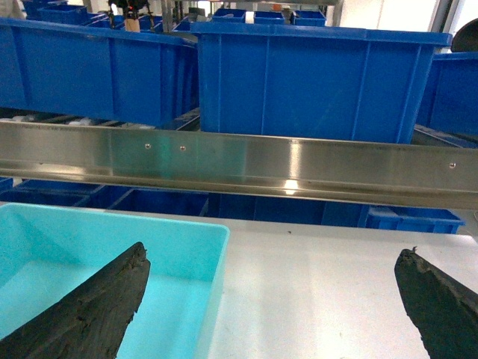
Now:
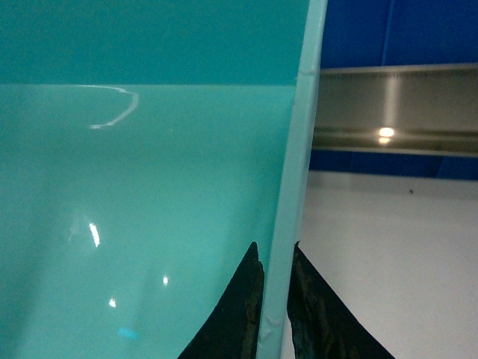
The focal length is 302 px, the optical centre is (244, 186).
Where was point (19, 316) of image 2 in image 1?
out of view
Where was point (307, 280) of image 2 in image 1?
on the gripper
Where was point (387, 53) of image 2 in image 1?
[264, 126]
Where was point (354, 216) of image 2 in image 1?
[247, 249]
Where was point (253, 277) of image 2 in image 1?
on the gripper
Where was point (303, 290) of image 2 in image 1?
on the gripper
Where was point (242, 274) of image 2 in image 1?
on the gripper
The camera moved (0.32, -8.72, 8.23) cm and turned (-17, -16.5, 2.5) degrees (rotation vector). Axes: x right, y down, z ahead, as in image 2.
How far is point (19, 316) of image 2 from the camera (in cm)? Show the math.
Same point in image 1: out of view, so can't triangulate
Depth: about 18.1 cm
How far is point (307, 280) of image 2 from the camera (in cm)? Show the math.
Same point in image 1: it moves with the camera, so can't triangulate
Depth: about 7.9 cm
